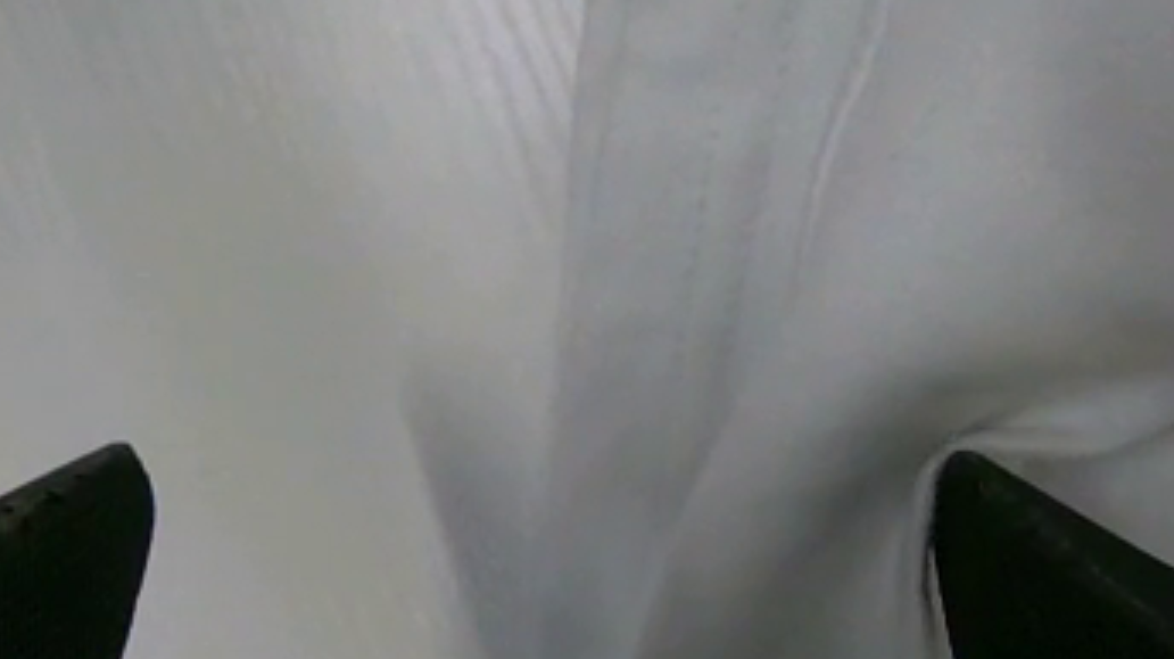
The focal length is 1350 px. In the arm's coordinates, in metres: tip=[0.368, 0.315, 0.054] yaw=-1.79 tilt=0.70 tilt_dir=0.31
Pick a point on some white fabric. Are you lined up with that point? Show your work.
White fabric: pixel (1117, 52)
Going straight down, the gripper lands at: (653, 381)
Offset right in the image: about 0.054 m
Offset up in the image: about 0.047 m
Image right, in the arm's axes = (cos(yaw), sin(yaw)) = (cos(-1.79), sin(-1.79)) = (-0.217, -0.976)
Image up, in the arm's axes = (-sin(yaw), cos(yaw)) = (0.976, -0.217)
Move = offset right * image right + offset up * image up = 0.054 * (-0.217, -0.976) + 0.047 * (0.976, -0.217) = (0.034, -0.063) m
Target = tip + move = (0.368, 0.315) + (0.034, -0.063) = (0.402, 0.252) m
Length of the move = sqrt(0.034^2 + (-0.063)^2) = 0.072 m
Lined up (within 0.02 m)? 0.072 >= 0.02, so no
